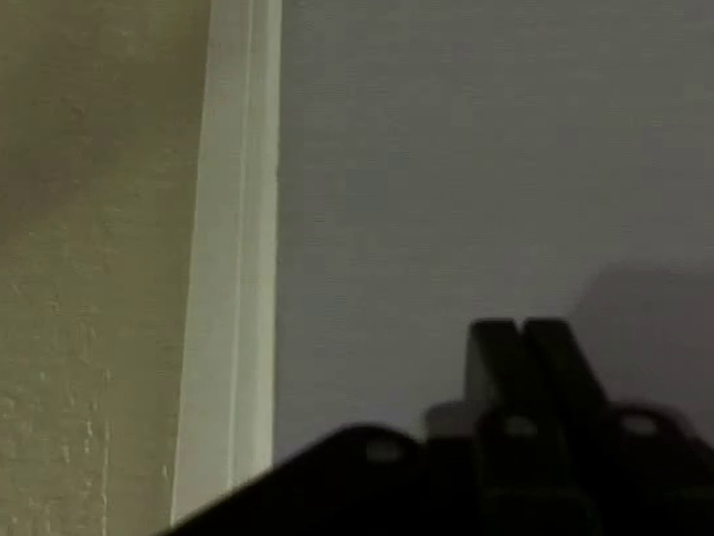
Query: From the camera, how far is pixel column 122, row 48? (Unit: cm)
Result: 43.7
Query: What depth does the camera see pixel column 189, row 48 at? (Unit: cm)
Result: 42.6
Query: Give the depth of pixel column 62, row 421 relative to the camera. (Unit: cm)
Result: 35.0
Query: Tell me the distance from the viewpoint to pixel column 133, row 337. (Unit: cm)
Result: 36.0
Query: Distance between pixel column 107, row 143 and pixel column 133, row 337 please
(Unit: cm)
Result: 9.7
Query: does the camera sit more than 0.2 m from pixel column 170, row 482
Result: Yes.
